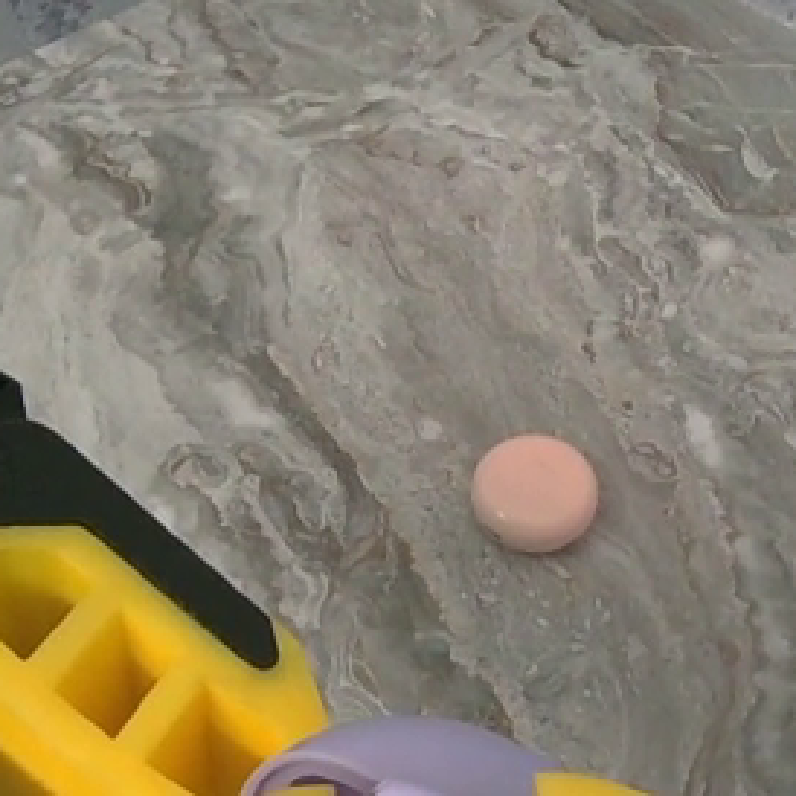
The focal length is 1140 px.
In a selfie-style mirrored version of this photo, is the pink disc on the left side?
1: yes
2: no
1
Suppose the pink disc moved straight down the image without any sideways drift. Would it end up in the right half of the frame?
1: yes
2: no
1
